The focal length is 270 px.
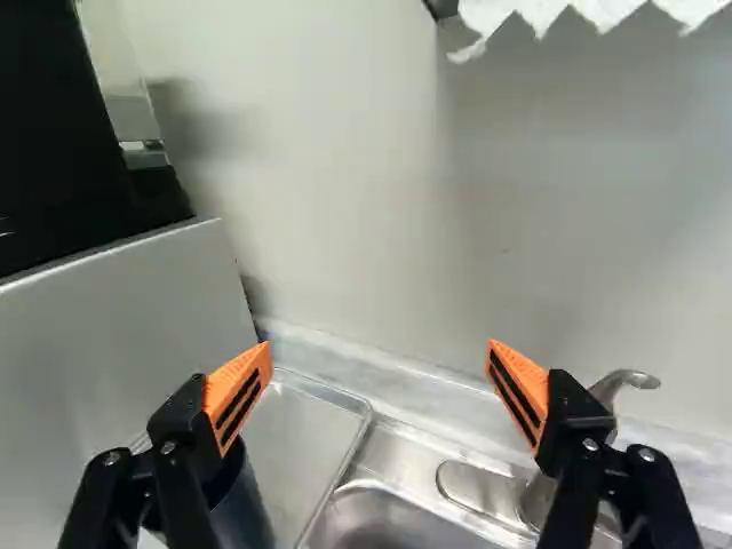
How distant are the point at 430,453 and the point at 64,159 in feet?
1.85

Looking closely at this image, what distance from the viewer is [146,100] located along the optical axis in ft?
1.07

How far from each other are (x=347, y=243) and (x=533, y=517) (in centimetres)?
41.8

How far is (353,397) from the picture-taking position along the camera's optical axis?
18.42 inches

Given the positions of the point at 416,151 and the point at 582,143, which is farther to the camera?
the point at 416,151

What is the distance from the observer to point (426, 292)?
38.8cm

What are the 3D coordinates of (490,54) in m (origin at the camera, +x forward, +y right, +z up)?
(0.248, 0.106, 0.214)

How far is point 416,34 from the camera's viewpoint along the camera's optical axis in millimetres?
264

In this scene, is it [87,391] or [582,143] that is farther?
[87,391]

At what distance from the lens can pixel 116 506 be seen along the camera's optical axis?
8.8 cm

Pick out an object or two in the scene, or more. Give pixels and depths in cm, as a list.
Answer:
- cup (243,503): 23.8 cm
- metal tray (300,439): 43.4 cm

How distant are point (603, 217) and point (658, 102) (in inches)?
3.95

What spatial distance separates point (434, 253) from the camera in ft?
1.17

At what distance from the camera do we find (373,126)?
318mm

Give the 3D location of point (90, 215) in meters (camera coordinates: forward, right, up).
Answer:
(0.282, -0.301, 0.073)

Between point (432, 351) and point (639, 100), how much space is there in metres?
0.36

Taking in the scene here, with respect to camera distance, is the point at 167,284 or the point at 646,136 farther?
the point at 167,284

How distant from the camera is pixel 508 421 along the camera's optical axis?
0.40 metres
